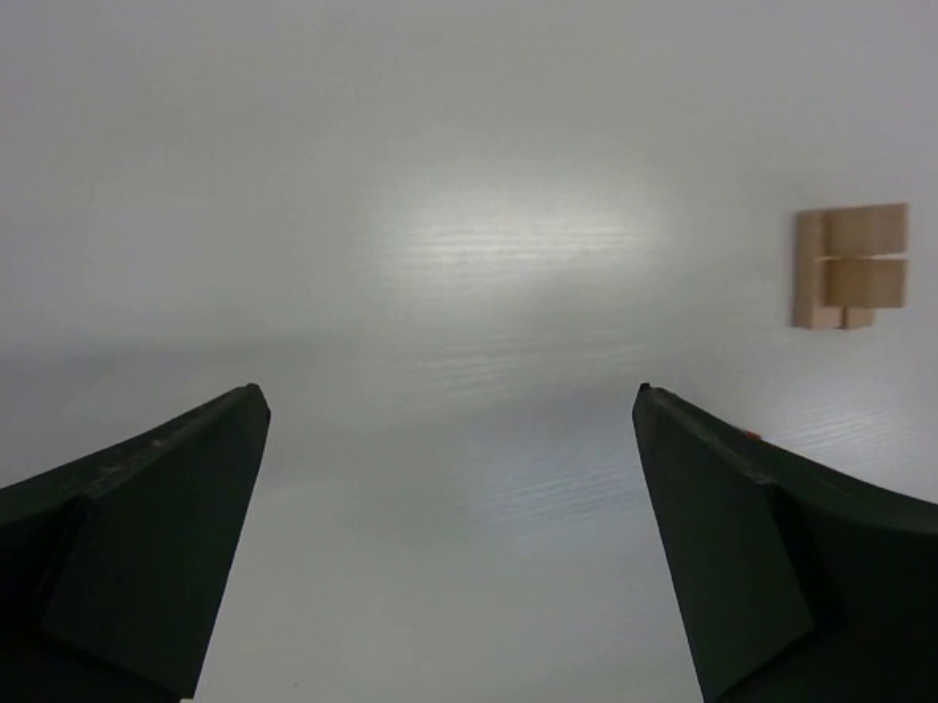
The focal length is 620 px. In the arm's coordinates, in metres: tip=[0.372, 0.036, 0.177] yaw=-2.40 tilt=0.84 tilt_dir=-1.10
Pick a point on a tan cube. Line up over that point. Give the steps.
Tan cube: pixel (872, 284)
Spot straight below the gripper: (361, 338)
Gap right in the picture ≈ 0.298 m
Gap up in the picture ≈ 0.026 m
Picture right, in the arm's axes = (cos(yaw), sin(yaw)) = (cos(-2.40), sin(-2.40)) = (-0.737, -0.675)
Picture up, in the arm's axes = (-sin(yaw), cos(yaw)) = (0.675, -0.737)
Move = gap right * picture right + gap up * picture up = 0.298 * (-0.737, -0.675) + 0.026 * (0.675, -0.737) = (-0.202, -0.220) m
Goal = tip + move = (0.372, 0.036) + (-0.202, -0.220) = (0.170, -0.184) m
Distance to move = sqrt((-0.202)^2 + (-0.220)^2) = 0.299 m
Lined up to begin with (within 0.02 m)? 0.299 >= 0.02, so no
